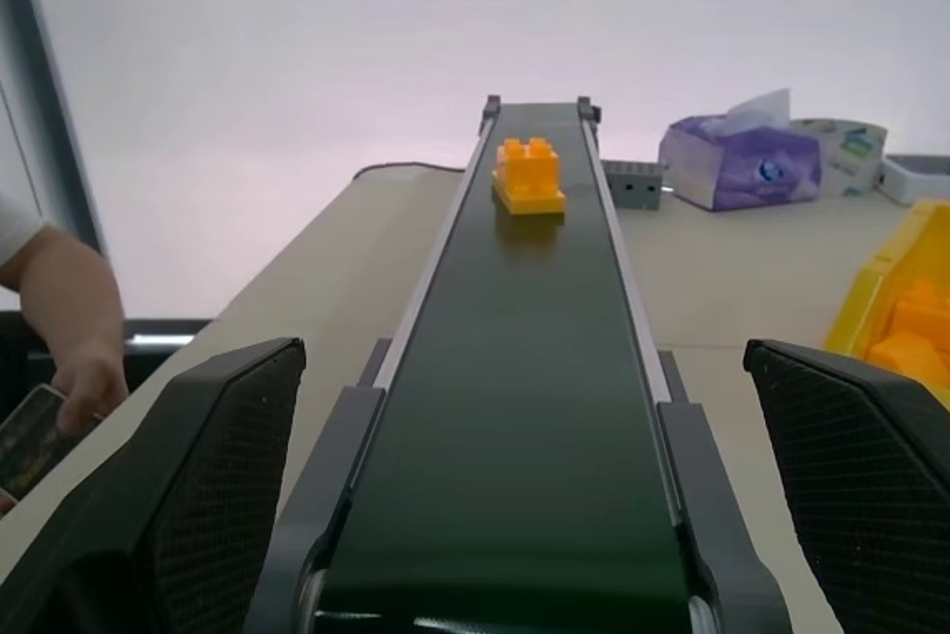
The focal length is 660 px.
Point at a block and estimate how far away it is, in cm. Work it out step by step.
Pixel: (907, 353)
Endpoints: (877, 343), (945, 368)
Size in pixels = sqrt((945 - 877)^2 + (368 - 343)^2) = 72 px
True size: about 3.2 cm
Depth = focal length * true size / size in pixels = 660 * 3.2 / 72 = 29.3 cm
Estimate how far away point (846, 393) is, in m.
0.08
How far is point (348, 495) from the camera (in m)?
0.16
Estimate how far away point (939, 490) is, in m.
0.06
